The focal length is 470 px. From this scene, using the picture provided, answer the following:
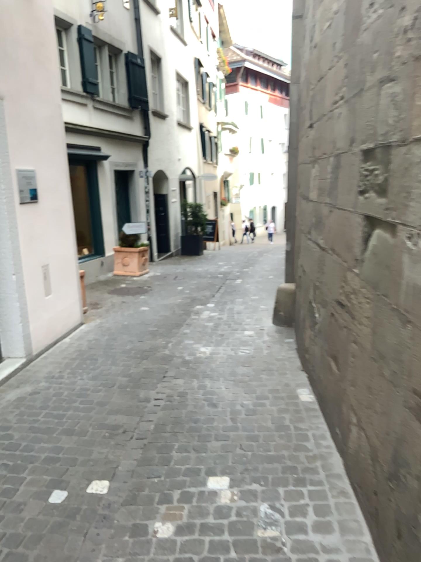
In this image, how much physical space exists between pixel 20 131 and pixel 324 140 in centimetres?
262

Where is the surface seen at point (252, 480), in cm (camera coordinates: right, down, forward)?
(22, 108, 247)

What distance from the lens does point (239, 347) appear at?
186 inches

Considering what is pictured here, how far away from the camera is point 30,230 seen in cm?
429

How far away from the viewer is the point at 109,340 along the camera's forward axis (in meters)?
4.99

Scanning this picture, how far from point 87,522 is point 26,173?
3.05 meters

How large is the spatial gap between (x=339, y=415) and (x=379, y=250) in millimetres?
1173

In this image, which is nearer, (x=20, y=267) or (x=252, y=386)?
(x=252, y=386)

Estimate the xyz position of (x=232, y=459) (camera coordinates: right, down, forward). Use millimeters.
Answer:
(131, 1055, 2707)

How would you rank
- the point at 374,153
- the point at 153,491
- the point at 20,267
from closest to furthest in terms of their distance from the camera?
the point at 374,153
the point at 153,491
the point at 20,267

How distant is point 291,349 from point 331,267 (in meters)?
1.80

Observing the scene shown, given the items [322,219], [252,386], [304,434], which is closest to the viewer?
[304,434]

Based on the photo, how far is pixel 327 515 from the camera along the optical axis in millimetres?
2150

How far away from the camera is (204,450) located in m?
2.82

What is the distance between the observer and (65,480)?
8.33ft

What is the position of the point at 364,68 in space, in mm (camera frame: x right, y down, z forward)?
(739, -988, 2256)

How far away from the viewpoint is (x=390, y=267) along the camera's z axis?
1825 mm

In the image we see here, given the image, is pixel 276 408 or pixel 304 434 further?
pixel 276 408

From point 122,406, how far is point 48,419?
512 mm

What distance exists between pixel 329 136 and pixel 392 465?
6.51 feet

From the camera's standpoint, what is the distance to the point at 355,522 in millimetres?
2096

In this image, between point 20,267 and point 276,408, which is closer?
point 276,408

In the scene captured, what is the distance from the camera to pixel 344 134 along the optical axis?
250 cm
